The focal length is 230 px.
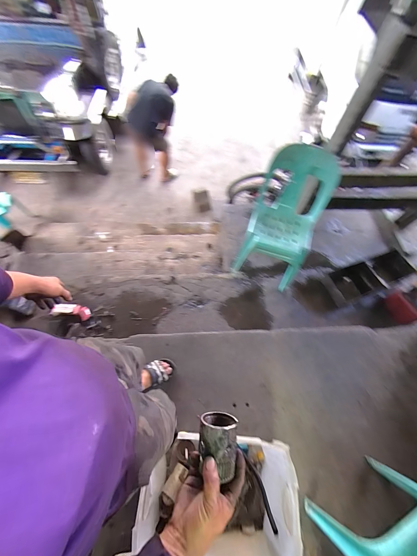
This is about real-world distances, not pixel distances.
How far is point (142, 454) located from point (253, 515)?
91.7 centimetres

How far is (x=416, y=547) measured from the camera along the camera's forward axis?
715 mm

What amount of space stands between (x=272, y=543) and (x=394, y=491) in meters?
0.568

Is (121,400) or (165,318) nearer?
(121,400)

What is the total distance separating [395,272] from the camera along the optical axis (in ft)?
5.807

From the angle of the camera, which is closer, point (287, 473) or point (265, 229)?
point (287, 473)

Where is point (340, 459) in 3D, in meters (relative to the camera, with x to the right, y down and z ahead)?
(0.633, 0.870, 1.103)

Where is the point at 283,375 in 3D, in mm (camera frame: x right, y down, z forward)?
(417, 536, 1269)

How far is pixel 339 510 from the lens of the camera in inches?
40.05

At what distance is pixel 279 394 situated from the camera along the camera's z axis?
124.1cm

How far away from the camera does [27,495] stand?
186mm

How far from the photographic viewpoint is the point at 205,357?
1.299 meters

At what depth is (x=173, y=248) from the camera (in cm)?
241.3

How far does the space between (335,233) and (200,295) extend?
1.317 m

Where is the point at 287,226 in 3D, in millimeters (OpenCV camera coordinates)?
(520, -339, 1511)

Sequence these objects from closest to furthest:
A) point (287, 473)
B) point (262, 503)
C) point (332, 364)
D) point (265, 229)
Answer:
point (287, 473), point (262, 503), point (332, 364), point (265, 229)

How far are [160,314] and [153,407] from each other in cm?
107.8

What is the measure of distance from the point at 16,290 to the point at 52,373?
0.391 metres

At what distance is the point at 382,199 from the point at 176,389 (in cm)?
183.9

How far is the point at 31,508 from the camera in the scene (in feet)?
0.596

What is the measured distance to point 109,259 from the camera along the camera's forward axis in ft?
6.841

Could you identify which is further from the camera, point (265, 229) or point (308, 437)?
point (265, 229)

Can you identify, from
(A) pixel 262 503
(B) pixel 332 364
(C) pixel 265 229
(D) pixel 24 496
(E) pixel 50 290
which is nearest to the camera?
(D) pixel 24 496
